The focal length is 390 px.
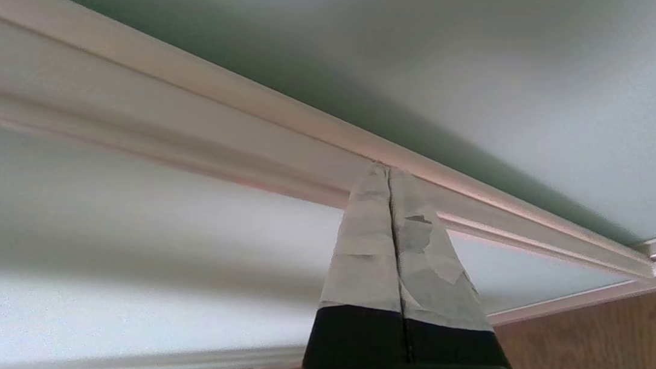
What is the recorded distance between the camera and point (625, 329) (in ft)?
1.703

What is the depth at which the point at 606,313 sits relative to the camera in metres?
0.540

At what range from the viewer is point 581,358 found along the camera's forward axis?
54.9 cm

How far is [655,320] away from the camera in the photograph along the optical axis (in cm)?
49.8

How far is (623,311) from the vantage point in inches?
20.72

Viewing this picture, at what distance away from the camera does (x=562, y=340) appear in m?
0.574

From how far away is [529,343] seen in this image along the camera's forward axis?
24.01 inches

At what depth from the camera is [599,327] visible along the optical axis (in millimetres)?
542

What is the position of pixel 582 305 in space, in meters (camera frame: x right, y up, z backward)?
(0.391, -0.187, -0.565)

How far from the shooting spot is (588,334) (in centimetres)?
55.1
